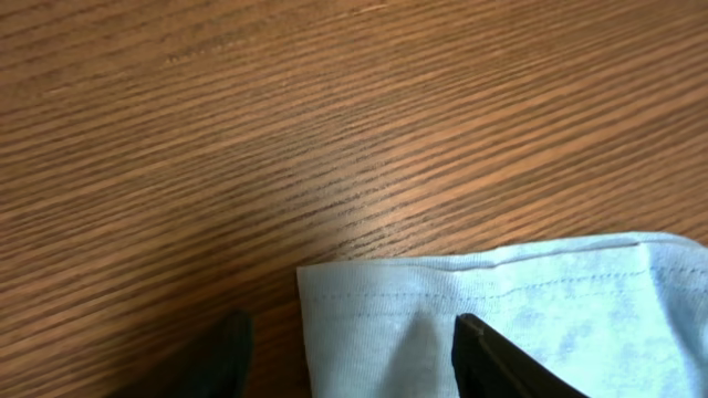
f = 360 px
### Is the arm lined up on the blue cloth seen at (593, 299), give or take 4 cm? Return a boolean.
false

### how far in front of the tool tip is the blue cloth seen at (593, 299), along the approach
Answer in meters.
0.03 m

